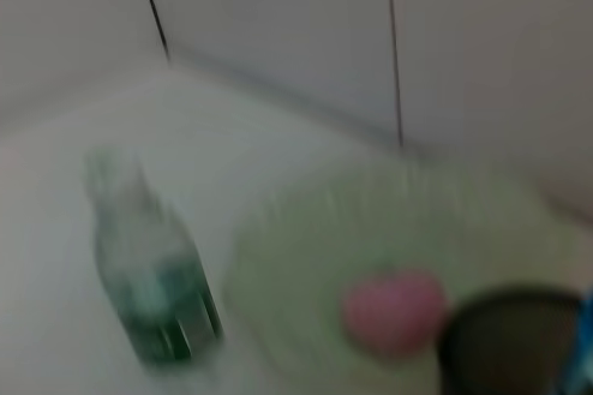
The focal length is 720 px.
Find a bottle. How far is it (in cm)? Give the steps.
Location: (145, 256)
Opposite edges: (99, 269), (191, 239)
Size in the image = √((191 - 99)² + (269 - 239)²) = 97 px
Actual size ≈ 5.6 cm
Distance = focal length × actual size / size in the image = 720 × 5.6 / 97 = 41.6 cm
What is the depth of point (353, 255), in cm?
51.7
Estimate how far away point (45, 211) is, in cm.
63.2
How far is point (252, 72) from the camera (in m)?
0.748
